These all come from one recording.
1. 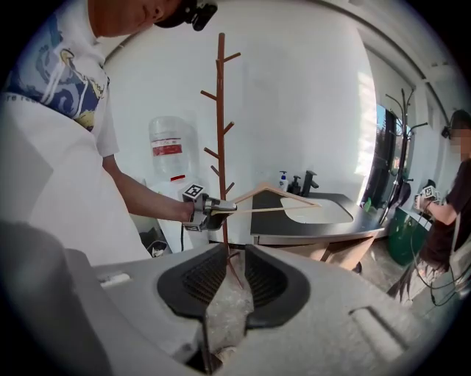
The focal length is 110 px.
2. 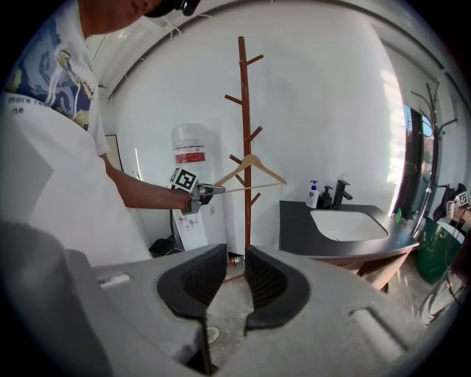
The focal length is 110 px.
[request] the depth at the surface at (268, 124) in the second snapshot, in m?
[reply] Its depth is about 0.642m.
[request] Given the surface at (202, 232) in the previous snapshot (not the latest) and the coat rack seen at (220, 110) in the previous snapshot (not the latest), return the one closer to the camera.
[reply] The closer one is the coat rack seen at (220, 110) in the previous snapshot (not the latest).
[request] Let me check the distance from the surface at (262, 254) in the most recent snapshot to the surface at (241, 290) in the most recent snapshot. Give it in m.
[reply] I'd say 1.119m.
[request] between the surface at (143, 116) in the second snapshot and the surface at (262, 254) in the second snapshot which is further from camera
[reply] The surface at (143, 116) in the second snapshot is the farther one.
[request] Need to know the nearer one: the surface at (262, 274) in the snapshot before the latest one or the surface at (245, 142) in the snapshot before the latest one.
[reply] Going with the surface at (262, 274) in the snapshot before the latest one.
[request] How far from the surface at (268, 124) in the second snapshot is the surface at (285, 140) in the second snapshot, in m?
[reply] Just about 0.150m.
